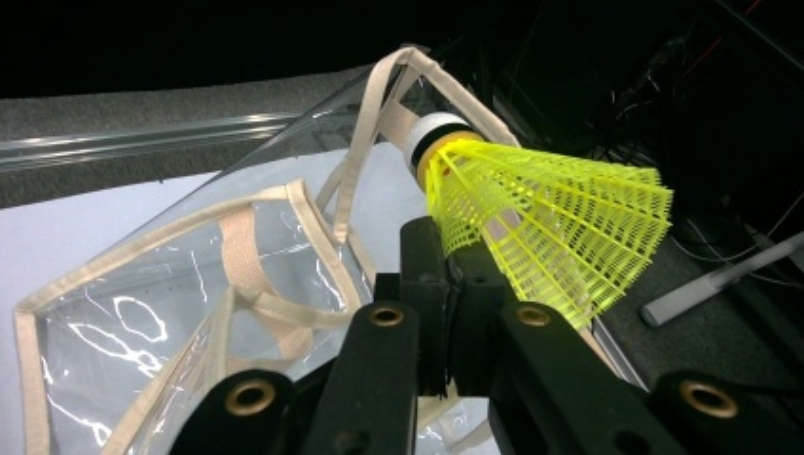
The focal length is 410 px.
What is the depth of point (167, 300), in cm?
30.9
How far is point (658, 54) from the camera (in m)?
1.40
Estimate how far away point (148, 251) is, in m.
0.26
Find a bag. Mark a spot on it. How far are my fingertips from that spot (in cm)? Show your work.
Where the fingertips would meet: at (434, 250), depth ≈ 11.2 cm
Bag: at (160, 336), depth ≈ 29.4 cm
Ahead = object depth - fingertip depth = 29.4 - 11.2 = 18.2 cm
Right of the fingertips ≈ -18.2 cm
Down from the fingertips ≈ 7.2 cm
Straight-line distance = √(ahead² + right² + down²) = √(18.2² + (-18.2)² + 7.2²) = 26.7 cm
